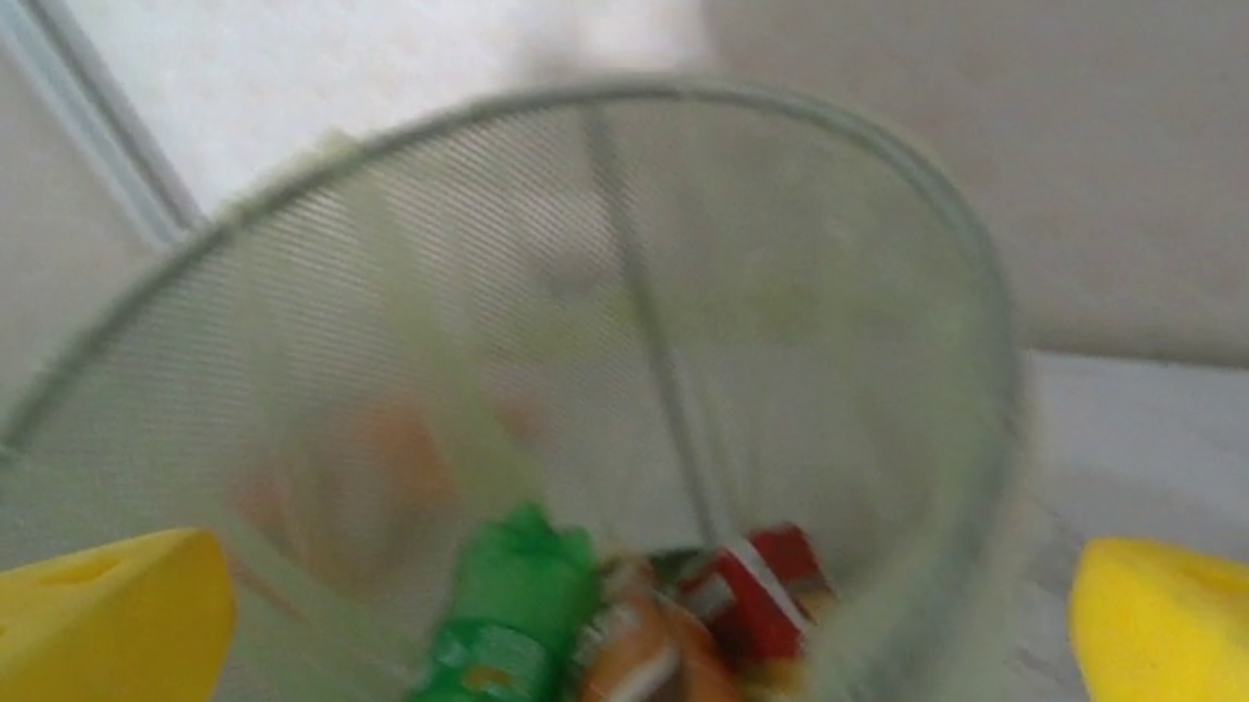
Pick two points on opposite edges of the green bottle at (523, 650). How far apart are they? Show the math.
Physical span ≈ 5.2 cm
Edges: (440, 628), (568, 662)
Apparent span = √((568 - 440)² + (662 - 628)²) = 132 px
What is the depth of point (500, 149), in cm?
31.9
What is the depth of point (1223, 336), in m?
0.488
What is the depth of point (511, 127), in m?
0.316
